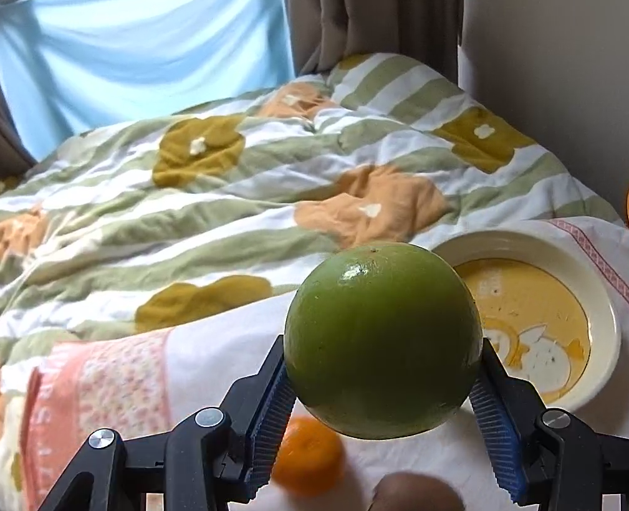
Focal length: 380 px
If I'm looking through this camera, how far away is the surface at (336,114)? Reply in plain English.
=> About 93.7 centimetres.
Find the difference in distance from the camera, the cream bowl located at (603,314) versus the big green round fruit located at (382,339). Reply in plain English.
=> 18.9 centimetres.
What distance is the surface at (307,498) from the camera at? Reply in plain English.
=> Estimated at 23.5 centimetres.
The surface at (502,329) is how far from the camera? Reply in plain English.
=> About 29.6 centimetres.
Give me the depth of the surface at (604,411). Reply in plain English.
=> That's 22.6 centimetres.
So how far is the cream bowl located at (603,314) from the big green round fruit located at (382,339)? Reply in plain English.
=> Around 30.4 centimetres, point to point.
